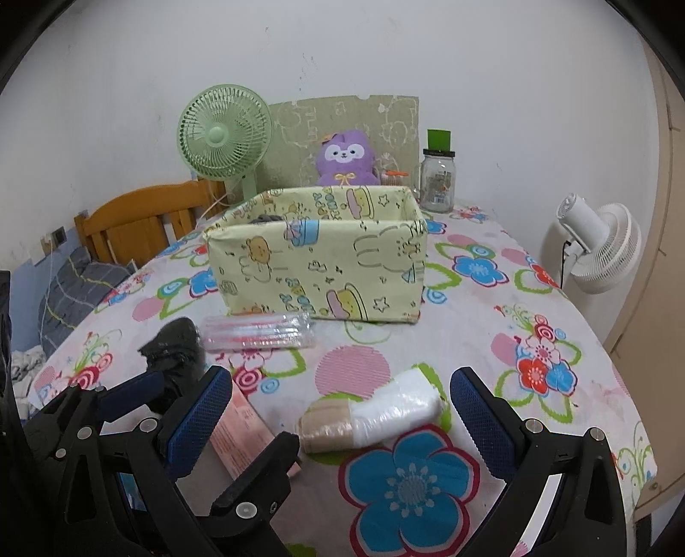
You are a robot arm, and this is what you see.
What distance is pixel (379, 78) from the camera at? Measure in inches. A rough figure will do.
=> ~19 inches
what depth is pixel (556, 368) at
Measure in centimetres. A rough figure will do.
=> ~17 centimetres
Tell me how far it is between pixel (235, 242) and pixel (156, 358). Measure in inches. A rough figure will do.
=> ~5 inches
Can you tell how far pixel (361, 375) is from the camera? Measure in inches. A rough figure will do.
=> ~8 inches
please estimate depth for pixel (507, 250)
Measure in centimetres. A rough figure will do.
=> ~37 centimetres
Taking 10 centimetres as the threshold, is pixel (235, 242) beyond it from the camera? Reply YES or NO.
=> YES
